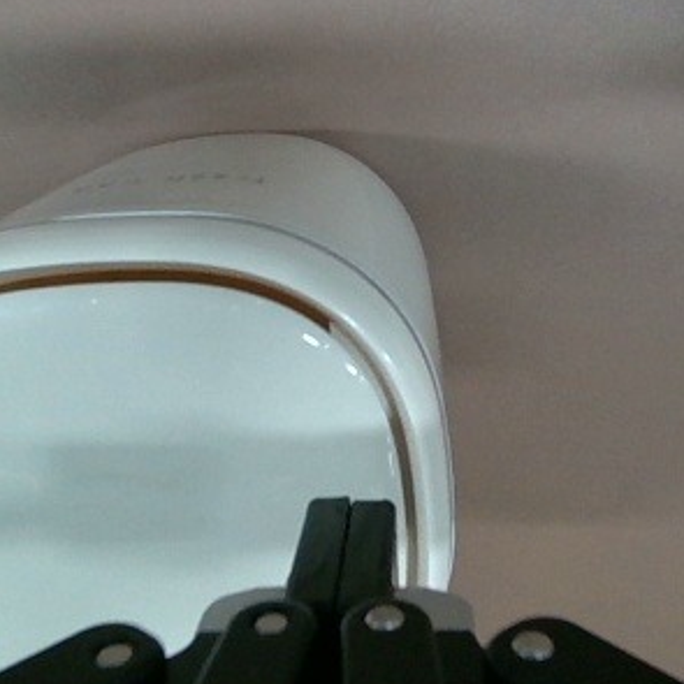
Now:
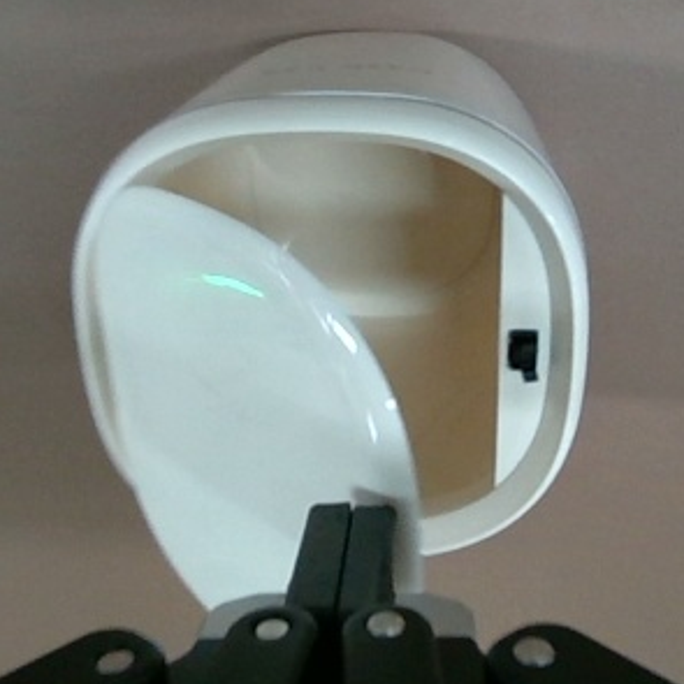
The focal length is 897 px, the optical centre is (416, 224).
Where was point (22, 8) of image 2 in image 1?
out of view
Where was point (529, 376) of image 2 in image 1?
hidden
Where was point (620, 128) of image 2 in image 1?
[518, 229]
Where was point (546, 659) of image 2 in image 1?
on the gripper
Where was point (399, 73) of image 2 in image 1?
[230, 184]
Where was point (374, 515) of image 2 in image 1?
on the gripper
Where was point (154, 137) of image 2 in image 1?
out of view
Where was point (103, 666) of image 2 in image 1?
on the gripper
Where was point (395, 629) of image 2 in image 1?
on the gripper
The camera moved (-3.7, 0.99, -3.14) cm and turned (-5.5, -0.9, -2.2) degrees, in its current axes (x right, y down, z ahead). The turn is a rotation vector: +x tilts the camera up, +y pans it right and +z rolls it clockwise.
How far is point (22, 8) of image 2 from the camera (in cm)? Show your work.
Match in image 1: out of view, so can't triangulate
Depth by eye ≈ 33.7 cm
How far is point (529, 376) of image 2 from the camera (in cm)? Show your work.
Match in image 1: hidden, so can't triangulate
Depth by eye ≈ 23.3 cm
